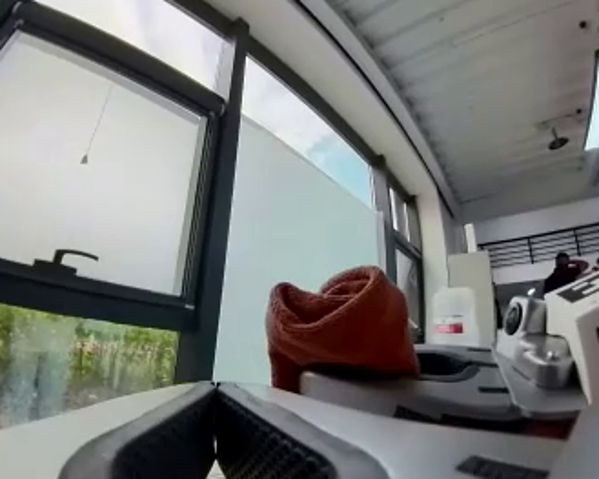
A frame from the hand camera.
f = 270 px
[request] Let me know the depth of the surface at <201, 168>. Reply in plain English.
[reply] The camera is 38.1 inches from the surface at <201, 168>.
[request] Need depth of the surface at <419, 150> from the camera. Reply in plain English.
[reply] 114.3 inches, roughly.
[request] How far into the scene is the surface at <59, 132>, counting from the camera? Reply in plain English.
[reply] That's 23.1 inches.
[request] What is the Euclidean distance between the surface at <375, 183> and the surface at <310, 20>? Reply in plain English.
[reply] Close to 61.0 inches.
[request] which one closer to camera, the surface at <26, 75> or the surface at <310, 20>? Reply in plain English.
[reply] The surface at <26, 75> sits closer.
